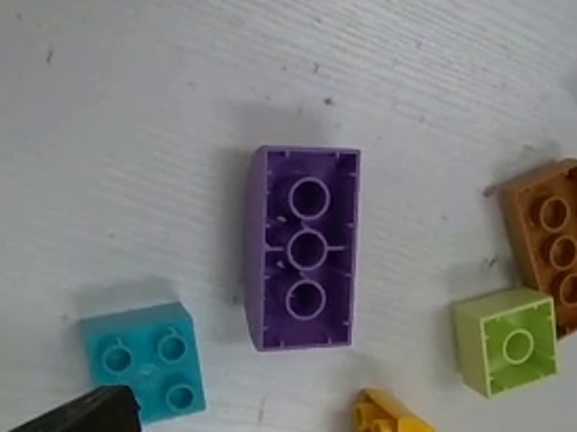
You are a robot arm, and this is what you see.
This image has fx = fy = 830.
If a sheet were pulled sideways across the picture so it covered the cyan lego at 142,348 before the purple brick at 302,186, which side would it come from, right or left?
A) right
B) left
B) left
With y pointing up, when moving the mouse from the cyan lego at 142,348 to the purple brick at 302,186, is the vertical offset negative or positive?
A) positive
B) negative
A) positive
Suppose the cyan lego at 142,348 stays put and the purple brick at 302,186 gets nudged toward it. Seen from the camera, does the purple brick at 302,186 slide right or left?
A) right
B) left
B) left
